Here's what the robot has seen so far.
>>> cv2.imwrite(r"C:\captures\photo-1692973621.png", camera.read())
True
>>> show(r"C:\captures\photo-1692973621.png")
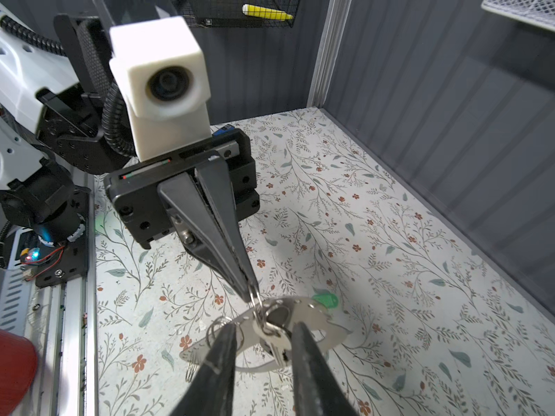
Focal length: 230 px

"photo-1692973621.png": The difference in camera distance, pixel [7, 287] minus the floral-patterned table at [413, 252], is -6 inches.
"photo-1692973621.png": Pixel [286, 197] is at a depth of 22 inches.
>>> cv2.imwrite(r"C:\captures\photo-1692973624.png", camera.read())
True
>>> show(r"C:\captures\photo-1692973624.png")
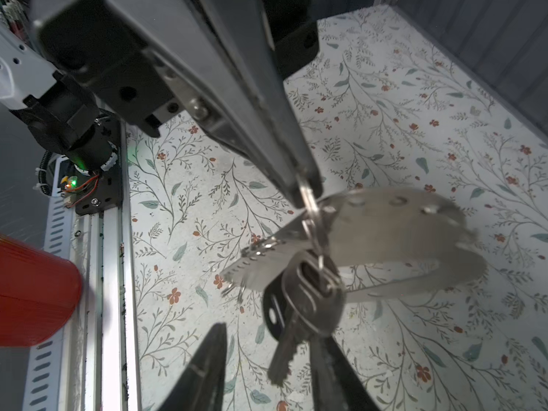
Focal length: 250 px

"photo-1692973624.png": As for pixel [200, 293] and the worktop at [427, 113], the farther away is the worktop at [427, 113].
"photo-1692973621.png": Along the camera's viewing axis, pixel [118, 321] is 14 inches out.
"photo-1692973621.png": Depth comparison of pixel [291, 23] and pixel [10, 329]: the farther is pixel [291, 23].
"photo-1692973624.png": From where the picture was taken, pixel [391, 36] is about 23 inches away.
